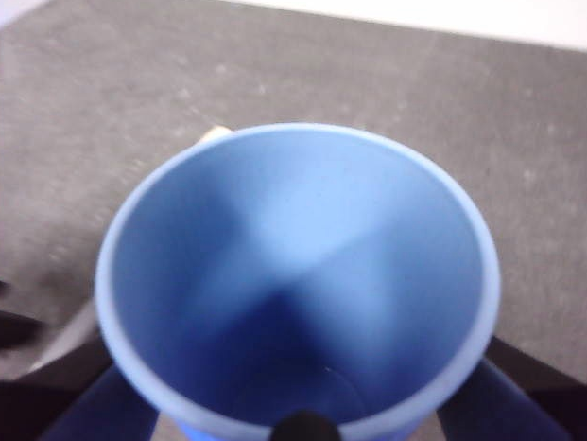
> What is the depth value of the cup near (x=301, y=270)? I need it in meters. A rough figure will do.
0.14 m
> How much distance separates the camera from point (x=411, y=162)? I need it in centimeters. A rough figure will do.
10 cm
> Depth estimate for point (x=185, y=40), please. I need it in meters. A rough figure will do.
0.65 m
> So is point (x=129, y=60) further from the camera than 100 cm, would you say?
No
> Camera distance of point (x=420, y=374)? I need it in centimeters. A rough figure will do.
10 cm
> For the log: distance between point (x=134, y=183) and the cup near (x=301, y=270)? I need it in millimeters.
365 mm
